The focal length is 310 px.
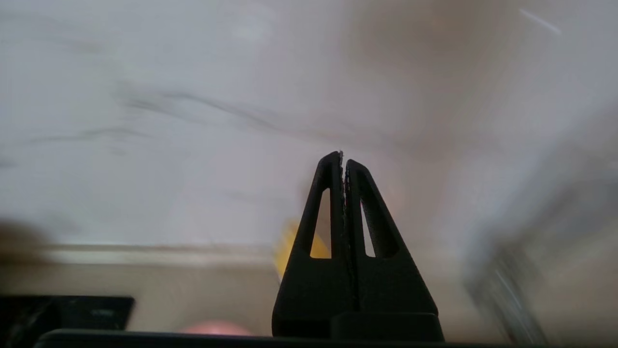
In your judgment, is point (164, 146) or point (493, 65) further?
point (164, 146)

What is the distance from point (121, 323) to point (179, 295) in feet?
0.268

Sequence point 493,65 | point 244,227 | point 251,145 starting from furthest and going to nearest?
point 244,227 > point 251,145 > point 493,65

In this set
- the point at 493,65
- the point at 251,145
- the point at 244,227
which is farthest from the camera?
the point at 244,227

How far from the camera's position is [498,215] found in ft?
1.193

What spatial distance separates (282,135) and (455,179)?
183 mm

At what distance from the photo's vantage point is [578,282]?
463 mm

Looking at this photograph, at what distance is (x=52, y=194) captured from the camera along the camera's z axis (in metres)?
0.401

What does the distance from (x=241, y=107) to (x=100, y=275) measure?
398 mm

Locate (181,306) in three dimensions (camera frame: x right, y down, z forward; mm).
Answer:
(-183, 185, 448)

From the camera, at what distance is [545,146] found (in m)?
0.281

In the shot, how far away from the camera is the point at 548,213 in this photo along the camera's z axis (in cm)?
35.6

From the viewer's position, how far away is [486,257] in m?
0.436

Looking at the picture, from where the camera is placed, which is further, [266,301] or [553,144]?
[266,301]

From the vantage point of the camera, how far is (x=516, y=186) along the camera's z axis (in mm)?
324

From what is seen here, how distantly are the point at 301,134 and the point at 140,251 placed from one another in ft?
1.170

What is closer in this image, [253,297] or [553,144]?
[553,144]

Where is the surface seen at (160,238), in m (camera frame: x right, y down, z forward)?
(-0.218, 0.090, 0.458)

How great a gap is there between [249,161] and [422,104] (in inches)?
6.83

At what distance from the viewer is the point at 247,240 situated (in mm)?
448

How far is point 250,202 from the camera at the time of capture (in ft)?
1.245

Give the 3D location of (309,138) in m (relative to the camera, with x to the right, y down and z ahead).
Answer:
(0.001, -0.036, 0.293)

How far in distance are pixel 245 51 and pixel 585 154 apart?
31.6 centimetres
